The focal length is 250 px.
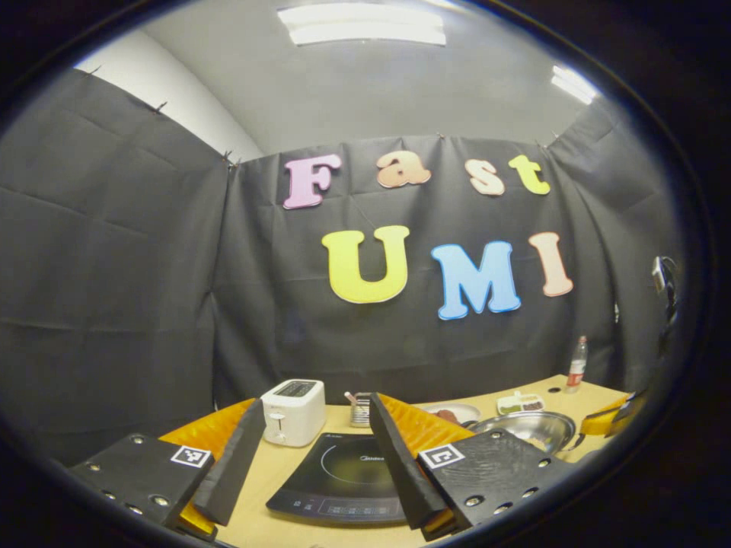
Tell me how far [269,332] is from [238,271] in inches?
13.34

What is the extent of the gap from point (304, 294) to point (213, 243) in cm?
53.1

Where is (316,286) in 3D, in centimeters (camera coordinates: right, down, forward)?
(-19.7, 5.8, 96.3)

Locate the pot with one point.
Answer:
(531, 428)

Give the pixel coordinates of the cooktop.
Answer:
(341, 475)

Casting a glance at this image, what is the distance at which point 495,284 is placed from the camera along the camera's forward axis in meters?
0.930

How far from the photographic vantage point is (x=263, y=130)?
2.040m

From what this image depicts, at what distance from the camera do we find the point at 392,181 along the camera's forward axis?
109.5 centimetres

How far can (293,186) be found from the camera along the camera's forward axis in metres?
1.130

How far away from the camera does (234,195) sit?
3.625 feet

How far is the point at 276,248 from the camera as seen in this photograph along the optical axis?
1.022 metres

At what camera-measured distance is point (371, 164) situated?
3.712ft

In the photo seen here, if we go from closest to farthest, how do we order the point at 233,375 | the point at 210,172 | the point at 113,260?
the point at 113,260 → the point at 233,375 → the point at 210,172

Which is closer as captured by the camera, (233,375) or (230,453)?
(230,453)

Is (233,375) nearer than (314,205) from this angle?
Yes

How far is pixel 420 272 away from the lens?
3.144ft

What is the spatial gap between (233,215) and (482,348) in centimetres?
133.3

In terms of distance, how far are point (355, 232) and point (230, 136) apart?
181.4cm

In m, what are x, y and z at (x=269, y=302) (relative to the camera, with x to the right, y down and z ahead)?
(-0.399, 0.137, 0.952)
